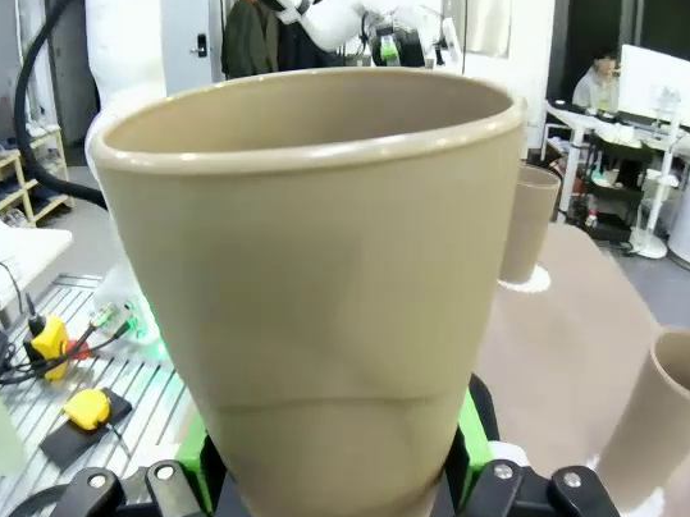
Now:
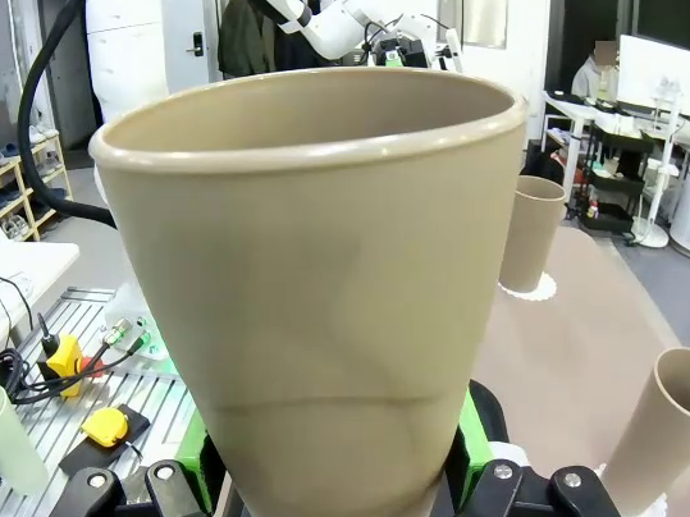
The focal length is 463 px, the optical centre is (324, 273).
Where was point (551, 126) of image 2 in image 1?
[551, 135]
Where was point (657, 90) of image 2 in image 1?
[658, 100]
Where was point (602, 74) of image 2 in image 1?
[603, 85]
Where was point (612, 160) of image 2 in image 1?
[612, 170]
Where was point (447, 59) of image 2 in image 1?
[443, 51]
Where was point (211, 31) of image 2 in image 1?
[216, 32]
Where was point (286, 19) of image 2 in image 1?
[283, 7]
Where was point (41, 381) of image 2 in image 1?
[26, 363]
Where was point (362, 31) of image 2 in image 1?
[360, 21]
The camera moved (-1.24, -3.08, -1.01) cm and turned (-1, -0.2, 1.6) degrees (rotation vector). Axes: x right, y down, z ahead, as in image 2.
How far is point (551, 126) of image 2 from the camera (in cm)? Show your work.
Same point in image 1: (551, 135)
Lens distortion: too large to triangulate
Estimated depth ≈ 303.7 cm
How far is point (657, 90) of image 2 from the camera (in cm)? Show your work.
Same point in image 1: (658, 100)
Lens distortion: too large to triangulate
Estimated depth ≈ 214.3 cm
